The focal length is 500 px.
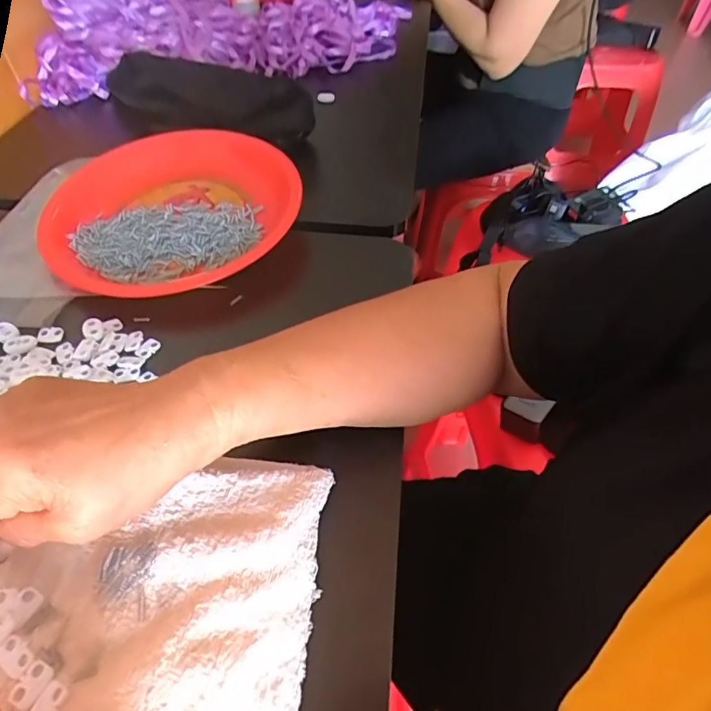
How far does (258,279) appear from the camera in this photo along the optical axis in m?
0.493

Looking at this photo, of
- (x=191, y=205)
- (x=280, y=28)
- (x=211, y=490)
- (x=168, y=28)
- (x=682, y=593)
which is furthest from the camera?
(x=280, y=28)

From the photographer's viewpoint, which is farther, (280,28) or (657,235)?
(280,28)

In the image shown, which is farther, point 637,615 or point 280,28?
point 280,28

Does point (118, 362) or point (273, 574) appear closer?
point (273, 574)

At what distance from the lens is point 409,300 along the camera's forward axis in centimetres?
32.3

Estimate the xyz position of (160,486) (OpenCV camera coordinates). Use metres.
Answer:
(-0.089, 0.060, 0.228)

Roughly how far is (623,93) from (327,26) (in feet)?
4.650

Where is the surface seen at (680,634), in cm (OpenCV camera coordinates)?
(11.9, 10.3, 18.3)

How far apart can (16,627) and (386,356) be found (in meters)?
0.228

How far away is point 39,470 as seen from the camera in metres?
0.200

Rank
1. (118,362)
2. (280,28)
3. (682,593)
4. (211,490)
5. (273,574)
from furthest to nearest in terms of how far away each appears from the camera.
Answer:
(280,28) > (118,362) > (211,490) > (273,574) > (682,593)

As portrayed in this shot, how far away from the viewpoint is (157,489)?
0.227 meters

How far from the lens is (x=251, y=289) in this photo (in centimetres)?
49.6

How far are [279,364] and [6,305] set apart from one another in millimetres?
273

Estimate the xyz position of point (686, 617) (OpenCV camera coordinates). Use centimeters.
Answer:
(12.2, 9.6, 18.4)

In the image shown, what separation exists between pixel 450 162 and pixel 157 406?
40.24 inches

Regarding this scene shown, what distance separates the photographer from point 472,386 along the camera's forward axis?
1.004 feet

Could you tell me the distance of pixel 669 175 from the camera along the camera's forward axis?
1.258 metres

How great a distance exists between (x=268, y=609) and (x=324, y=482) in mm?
74

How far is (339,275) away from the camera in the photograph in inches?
19.49

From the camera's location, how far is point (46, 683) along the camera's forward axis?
22.6cm

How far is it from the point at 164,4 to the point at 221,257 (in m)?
0.452
